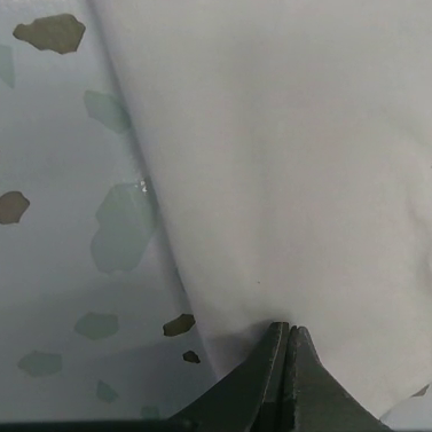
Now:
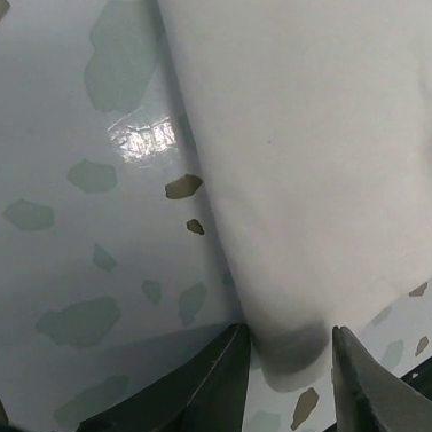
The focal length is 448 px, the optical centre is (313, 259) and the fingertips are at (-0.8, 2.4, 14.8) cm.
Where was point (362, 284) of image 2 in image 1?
[358, 394]
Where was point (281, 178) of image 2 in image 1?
[271, 310]
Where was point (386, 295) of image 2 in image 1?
[383, 402]
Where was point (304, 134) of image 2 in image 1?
[293, 269]
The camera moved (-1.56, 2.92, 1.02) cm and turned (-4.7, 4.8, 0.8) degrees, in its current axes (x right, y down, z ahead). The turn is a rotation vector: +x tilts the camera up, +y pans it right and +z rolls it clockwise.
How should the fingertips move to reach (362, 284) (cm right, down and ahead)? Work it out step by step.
In image 1: (358, 394)
Lens distortion: small
Corrected for the turn = (358, 394) rotated by (4.7, -4.8, -0.8) degrees = (321, 354)
Parallax in y = 354 - 284 = 70 px
Pixels from centre = 354 - 259 = 95 px
Depth = (focal length * move down - pixels from centre * move ahead) / parallax = (448 * 2.92 - 95 * 1.02) / 70 = (1308.16 - 96.9) / 70 = 1211.26 / 70 = 17.3 cm
Right of the camera = (x - centre x) * depth / focal length = (362 - 313) * 17.3 / 448 = 1.9 cm
Down from the camera = (y - centre y) * depth / focal length = (284 - 259) * 17.3 / 448 = 1.0 cm
Offset = (right, down, depth) - fingertips = (1.9, 1.0, 17.3) - (-0.8, 2.4, 14.8) = (2.7, -1.4, 2.5) cm
If I closed now, would that point be between the fingertips? no
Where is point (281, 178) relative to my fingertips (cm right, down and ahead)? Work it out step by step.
In image 1: (271, 310)
Lens distortion: small
Corrected for the turn = (271, 310) rotated by (4.7, -4.8, -0.8) degrees = (234, 274)
Parallax in y = 274 - 178 = 96 px
Pixels from centre = 274 - 259 = 15 px
Depth = (focal length * move down - pixels from centre * move ahead) / parallax = (448 * 2.92 - 15 * 1.02) / 96 = (1308.16 - 15.3) / 96 = 1292.86 / 96 = 13.5 cm
Right of the camera = (x - centre x) * depth / focal length = (281 - 313) * 13.5 / 448 = -1.0 cm
Down from the camera = (y - centre y) * depth / focal length = (178 - 259) * 13.5 / 448 = -2.4 cm
Offset = (right, down, depth) - fingertips = (-1.0, -2.4, 13.5) - (-0.8, 2.4, 14.8) = (-0.2, -4.8, -1.3) cm
If I closed now, would that point be between the fingertips? no
